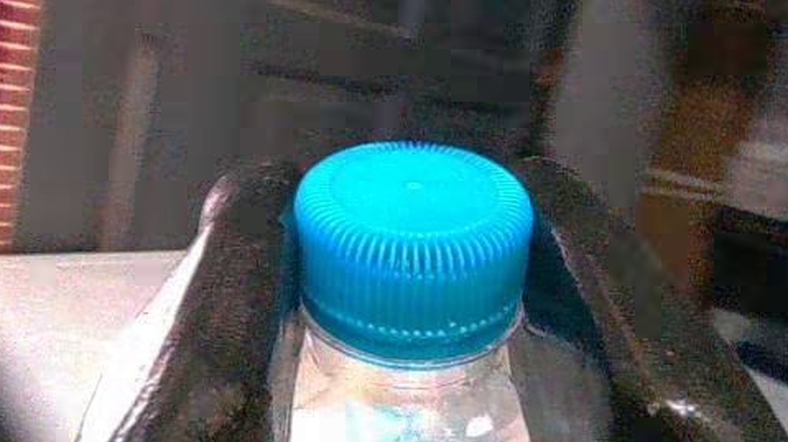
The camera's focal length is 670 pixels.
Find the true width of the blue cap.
2.6 centimeters
